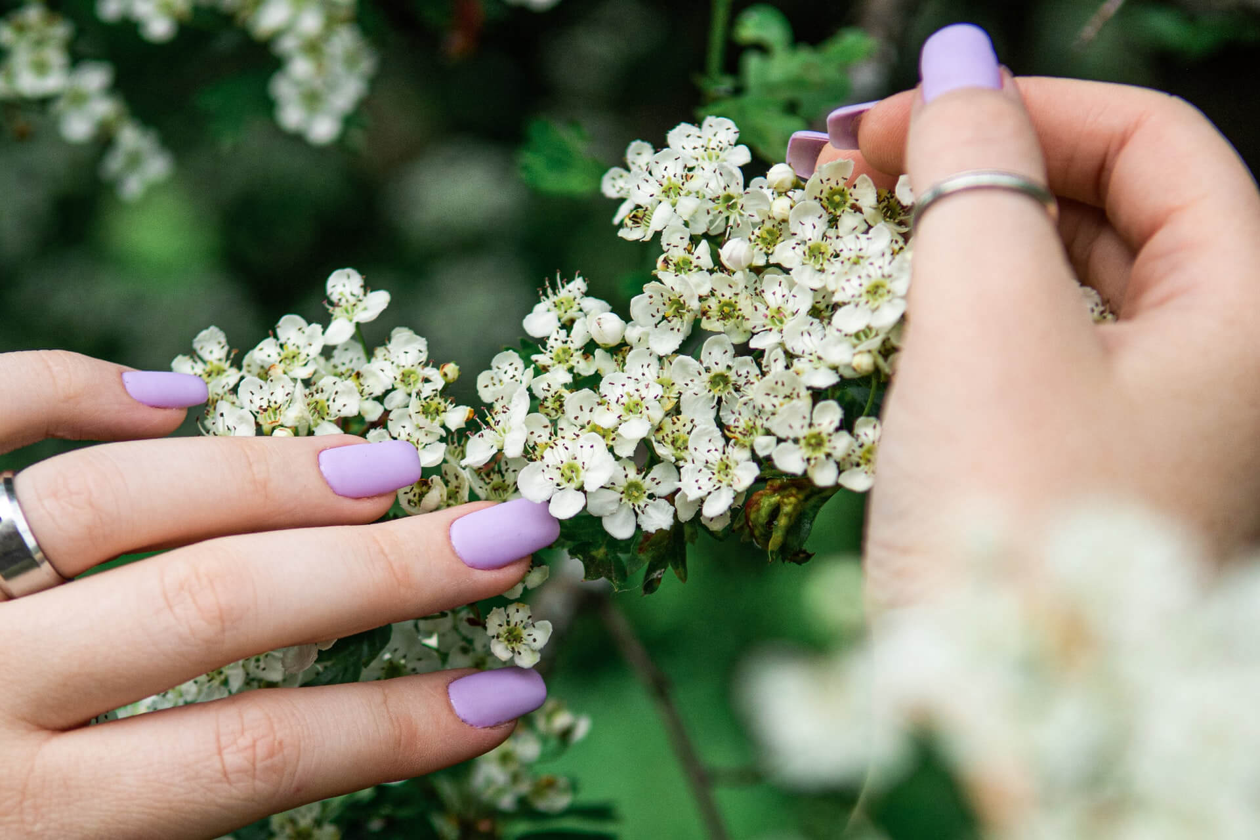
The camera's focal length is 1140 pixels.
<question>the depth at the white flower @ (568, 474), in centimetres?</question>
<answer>18.1 centimetres.</answer>
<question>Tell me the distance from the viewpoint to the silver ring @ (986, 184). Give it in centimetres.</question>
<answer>16.0 centimetres.</answer>
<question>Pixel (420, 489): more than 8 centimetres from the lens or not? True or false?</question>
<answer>True.</answer>
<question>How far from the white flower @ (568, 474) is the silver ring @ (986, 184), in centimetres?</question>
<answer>7.6 centimetres.</answer>
